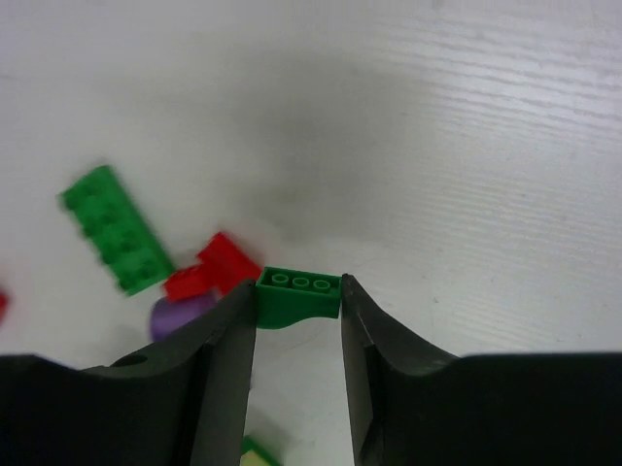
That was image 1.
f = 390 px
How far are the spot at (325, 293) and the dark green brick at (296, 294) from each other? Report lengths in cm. 1.0 centimetres
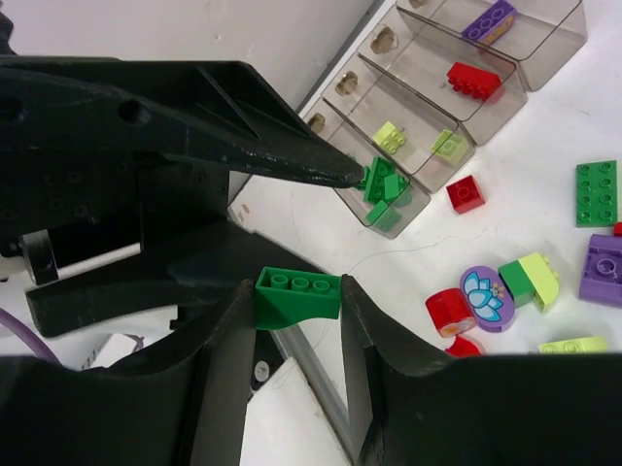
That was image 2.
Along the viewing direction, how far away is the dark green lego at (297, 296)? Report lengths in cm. 13.6 centimetres
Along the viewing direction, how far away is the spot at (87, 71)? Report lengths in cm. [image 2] 12.6 centimetres
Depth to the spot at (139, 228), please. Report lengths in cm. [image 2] 18.4 centimetres
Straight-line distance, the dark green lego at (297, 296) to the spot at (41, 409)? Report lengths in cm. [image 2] 10.2 centimetres
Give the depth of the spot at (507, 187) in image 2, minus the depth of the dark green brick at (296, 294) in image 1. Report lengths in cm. 28.6 centimetres
